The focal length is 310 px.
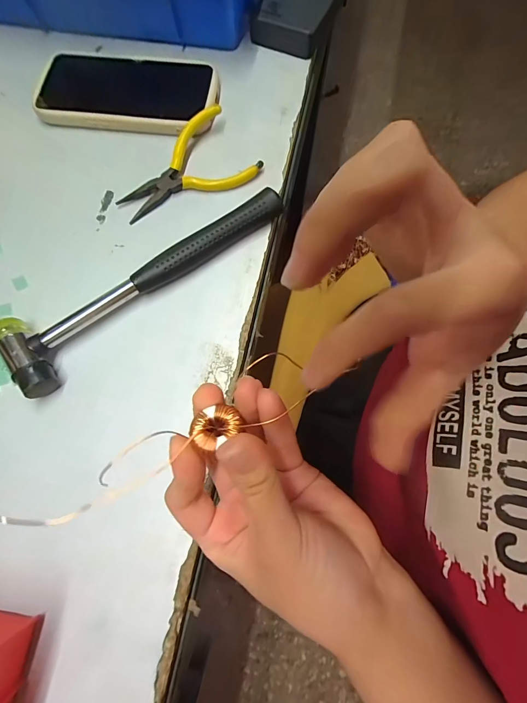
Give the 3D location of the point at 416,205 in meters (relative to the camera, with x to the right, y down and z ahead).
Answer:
(0.047, -0.045, 0.096)

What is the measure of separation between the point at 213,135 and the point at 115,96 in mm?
127

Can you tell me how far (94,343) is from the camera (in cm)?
23.4

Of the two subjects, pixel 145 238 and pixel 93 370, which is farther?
pixel 145 238

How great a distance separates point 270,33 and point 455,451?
1.303 feet

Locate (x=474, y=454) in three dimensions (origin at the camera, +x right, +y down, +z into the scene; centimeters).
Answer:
(11.7, 5.7, 17.3)

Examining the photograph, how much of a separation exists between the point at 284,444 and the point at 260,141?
268 millimetres

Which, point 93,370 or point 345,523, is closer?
point 345,523

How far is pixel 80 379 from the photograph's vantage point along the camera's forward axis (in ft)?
0.753

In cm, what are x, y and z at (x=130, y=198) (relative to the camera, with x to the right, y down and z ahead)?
(-11.3, -13.0, 26.6)

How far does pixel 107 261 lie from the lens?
25.8cm

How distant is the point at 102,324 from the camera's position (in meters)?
0.235

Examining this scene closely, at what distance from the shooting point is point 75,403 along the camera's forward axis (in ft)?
0.738

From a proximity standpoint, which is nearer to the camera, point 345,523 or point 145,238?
point 345,523

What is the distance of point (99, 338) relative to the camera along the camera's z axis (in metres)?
0.235

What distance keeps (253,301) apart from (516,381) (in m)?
0.175

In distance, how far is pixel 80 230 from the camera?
0.264 m

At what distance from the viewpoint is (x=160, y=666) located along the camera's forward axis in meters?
0.186

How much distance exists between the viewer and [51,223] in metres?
0.263

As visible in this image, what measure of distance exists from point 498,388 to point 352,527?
114 mm

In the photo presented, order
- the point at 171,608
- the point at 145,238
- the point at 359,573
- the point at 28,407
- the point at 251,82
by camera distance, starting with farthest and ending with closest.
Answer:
the point at 251,82 → the point at 145,238 → the point at 28,407 → the point at 171,608 → the point at 359,573

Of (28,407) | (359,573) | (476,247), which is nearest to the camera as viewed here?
(476,247)

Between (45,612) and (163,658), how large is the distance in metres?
0.078
